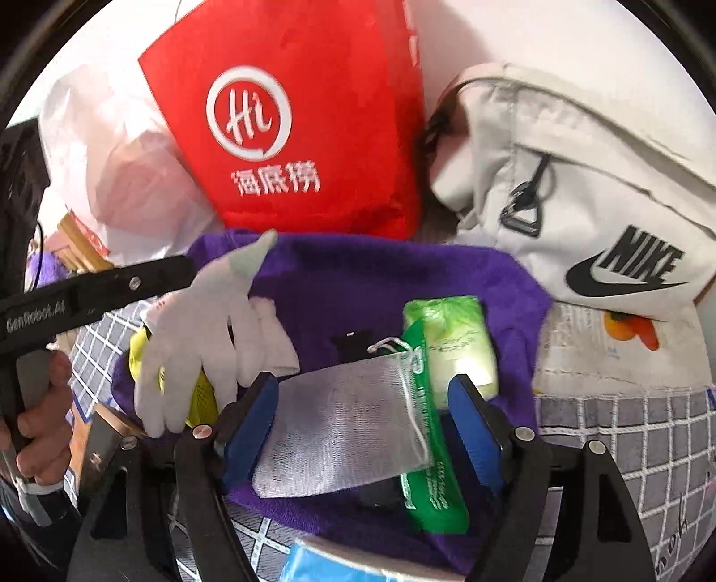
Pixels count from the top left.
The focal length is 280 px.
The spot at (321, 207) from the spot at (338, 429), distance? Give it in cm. 17.5 cm
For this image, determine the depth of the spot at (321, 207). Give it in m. 0.224 m
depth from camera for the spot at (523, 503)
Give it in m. 0.044 m
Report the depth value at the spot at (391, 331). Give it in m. 0.207 m
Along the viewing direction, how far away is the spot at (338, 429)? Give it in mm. 147 mm
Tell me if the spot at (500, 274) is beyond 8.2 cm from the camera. yes
